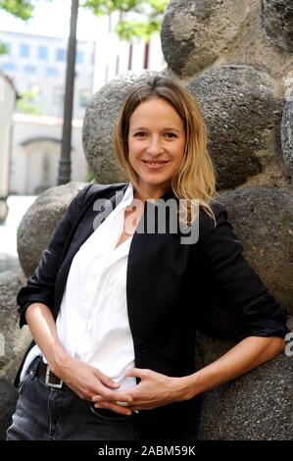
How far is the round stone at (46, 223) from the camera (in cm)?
304.6
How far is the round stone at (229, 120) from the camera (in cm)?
263.1
